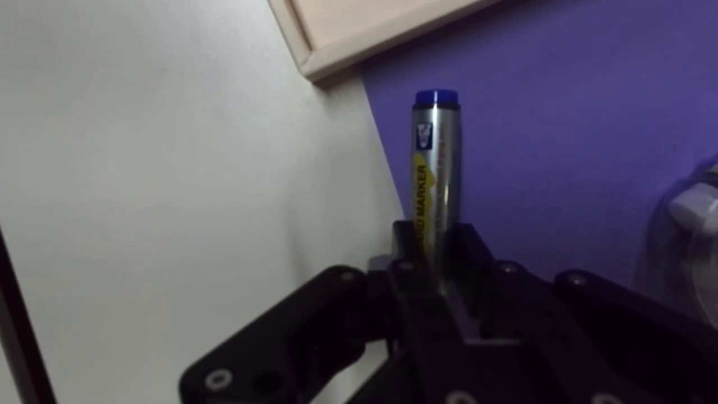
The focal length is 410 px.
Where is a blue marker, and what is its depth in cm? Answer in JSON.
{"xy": [437, 157], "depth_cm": 16.4}
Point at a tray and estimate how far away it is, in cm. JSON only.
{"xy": [347, 51], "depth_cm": 15.9}
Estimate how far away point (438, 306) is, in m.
0.100
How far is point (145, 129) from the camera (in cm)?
19.3
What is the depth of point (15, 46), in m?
0.188
